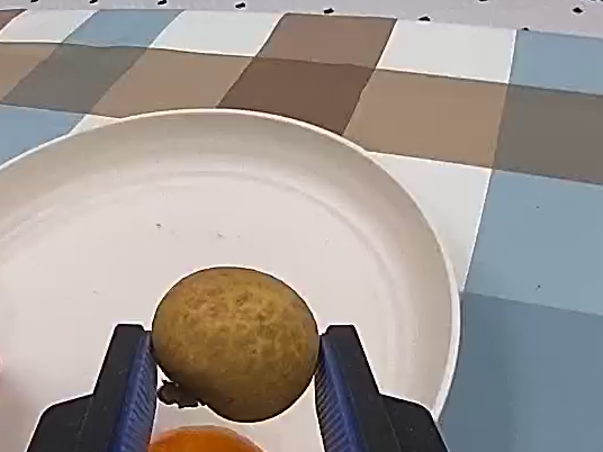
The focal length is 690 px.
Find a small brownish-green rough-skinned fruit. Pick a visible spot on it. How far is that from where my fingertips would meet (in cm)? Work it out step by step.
Where the fingertips would meet: at (238, 368), depth ~ 12.9 cm
Small brownish-green rough-skinned fruit: at (235, 343), depth ~ 12.5 cm
Forward = object depth - fingertip depth = 12.5 - 12.9 = -0.4 cm
Right of the fingertips ~ -0.1 cm
Down from the fingertips ~ -0.6 cm
Straight-line distance = sqrt(forward**2 + right**2 + down**2) = sqrt((-0.4)**2 + (-0.1)**2 + (-0.6)**2) = 0.7 cm
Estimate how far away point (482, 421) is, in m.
0.198
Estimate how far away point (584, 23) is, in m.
1.328
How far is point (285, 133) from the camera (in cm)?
28.5
